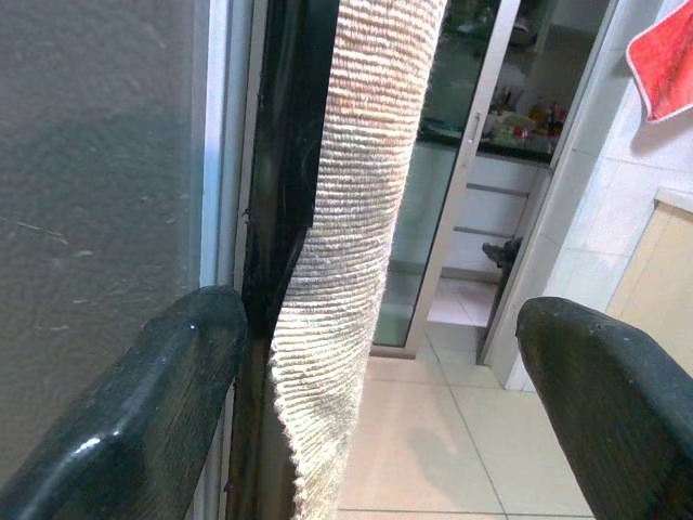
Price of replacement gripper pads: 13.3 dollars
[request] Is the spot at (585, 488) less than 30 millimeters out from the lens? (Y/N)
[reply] N
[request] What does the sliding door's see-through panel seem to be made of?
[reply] Glass
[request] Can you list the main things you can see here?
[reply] Ribbed fabric, sliding door, floor tiles, red cloth, gripper fingers
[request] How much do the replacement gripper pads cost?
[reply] The replacement gripper pads cost 13.3 dollars.
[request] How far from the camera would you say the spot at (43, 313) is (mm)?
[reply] 96 millimeters
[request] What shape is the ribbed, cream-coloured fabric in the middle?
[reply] It is a long, narrow strip that hangs down.
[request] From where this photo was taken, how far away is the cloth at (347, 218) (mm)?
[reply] 88 millimeters
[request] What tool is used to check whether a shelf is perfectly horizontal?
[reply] A spirit level
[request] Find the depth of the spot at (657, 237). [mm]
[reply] 1087 millimeters
